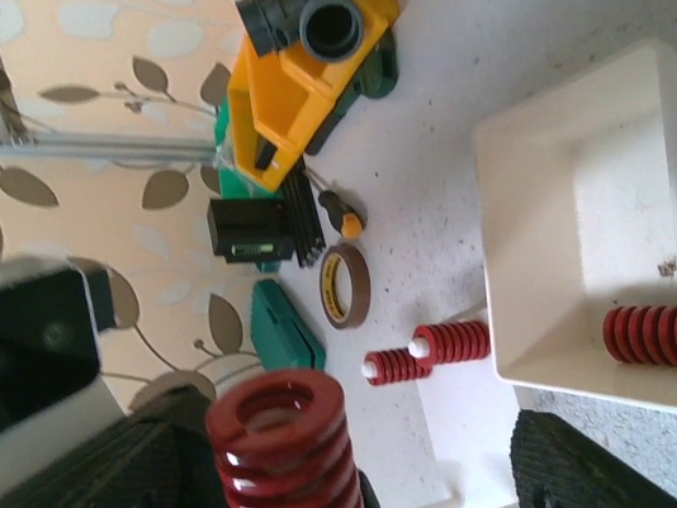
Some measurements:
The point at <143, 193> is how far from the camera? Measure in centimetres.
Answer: Approximately 87.3 centimetres.
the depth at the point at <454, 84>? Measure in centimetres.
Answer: Approximately 40.5 centimetres.
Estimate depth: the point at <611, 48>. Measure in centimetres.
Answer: Approximately 28.1 centimetres.
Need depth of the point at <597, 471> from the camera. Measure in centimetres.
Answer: Approximately 6.5 centimetres.
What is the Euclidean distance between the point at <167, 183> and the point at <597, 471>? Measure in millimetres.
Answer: Approximately 914 millimetres.
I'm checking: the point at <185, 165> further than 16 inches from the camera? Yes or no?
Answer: Yes.
